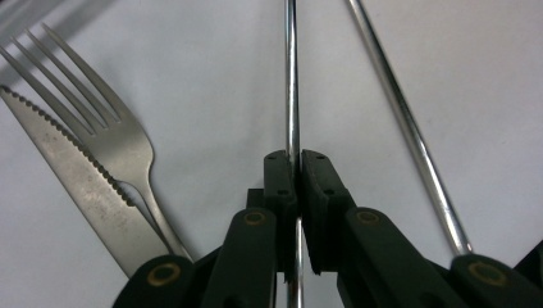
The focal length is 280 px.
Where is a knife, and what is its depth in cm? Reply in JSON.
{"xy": [131, 240], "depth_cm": 12.1}
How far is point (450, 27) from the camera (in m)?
0.134
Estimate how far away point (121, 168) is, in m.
0.119
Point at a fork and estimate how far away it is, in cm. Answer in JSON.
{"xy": [114, 137], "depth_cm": 11.8}
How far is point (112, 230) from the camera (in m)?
0.120
